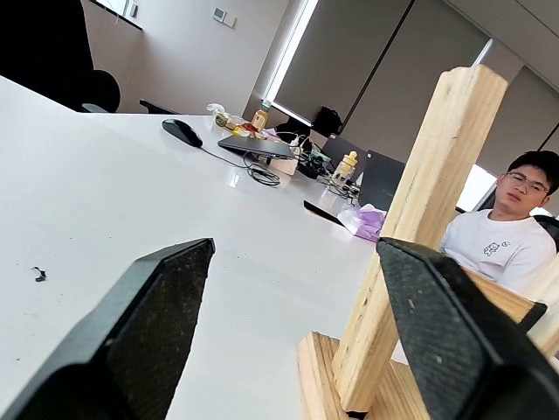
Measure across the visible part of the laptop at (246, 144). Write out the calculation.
True size ≈ 24.0 cm
Endpoints: (219, 141), (291, 151)
Size in pixels = sqrt((291 - 219)^2 + (151 - 141)^2) = 73 px
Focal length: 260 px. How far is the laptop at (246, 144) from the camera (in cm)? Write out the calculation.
Depth = focal length * true size / size in pixels = 260 * 24.0 / 73 = 85.5 cm
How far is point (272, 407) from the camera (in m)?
0.180
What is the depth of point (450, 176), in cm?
15.1
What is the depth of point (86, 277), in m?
0.193
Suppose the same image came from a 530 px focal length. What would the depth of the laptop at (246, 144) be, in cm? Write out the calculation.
Depth = focal length * true size / size in pixels = 530 * 24.0 / 73 = 174.2 cm
